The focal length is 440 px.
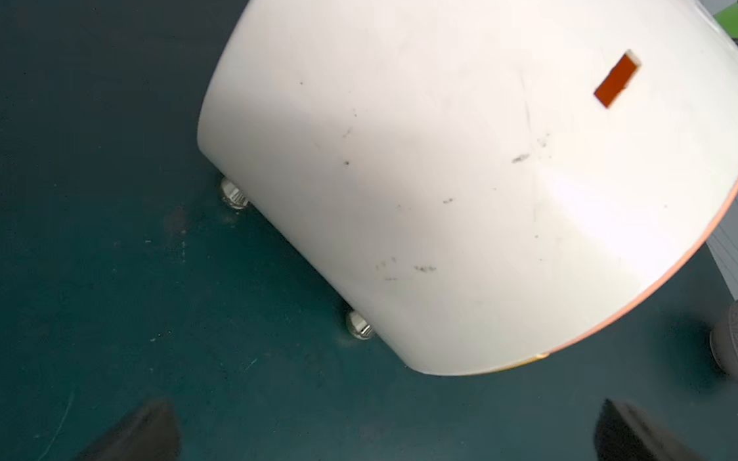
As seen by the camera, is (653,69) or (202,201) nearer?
(653,69)

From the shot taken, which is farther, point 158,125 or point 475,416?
point 475,416

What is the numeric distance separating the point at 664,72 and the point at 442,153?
2.98 inches

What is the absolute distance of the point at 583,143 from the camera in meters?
0.128

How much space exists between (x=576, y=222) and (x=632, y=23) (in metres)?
0.061

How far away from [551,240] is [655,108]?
0.050 metres

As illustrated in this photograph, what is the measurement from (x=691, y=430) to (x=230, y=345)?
1.670ft

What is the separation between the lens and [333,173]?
14.4 centimetres

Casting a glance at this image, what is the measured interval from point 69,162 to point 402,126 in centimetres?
23.5

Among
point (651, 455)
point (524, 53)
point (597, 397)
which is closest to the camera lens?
point (651, 455)

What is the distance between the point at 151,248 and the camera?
280 millimetres

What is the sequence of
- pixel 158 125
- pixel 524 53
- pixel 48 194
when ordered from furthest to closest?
pixel 158 125 → pixel 48 194 → pixel 524 53

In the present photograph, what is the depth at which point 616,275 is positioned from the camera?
137 millimetres

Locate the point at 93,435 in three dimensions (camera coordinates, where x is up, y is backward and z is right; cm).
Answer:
(-9.7, -24.7, -14.1)

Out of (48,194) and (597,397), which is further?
(597,397)

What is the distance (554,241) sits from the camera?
0.136 metres

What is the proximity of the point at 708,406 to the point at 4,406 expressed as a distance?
2.160 ft

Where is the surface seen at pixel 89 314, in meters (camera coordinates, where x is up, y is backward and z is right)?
(-0.042, -0.258, -0.154)

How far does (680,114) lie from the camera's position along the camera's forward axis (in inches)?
5.21

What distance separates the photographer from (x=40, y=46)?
0.909ft

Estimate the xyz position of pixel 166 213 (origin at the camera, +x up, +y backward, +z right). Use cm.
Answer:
(1.2, -28.9, -12.9)

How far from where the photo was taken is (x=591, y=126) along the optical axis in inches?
5.01

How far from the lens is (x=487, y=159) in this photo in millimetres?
129
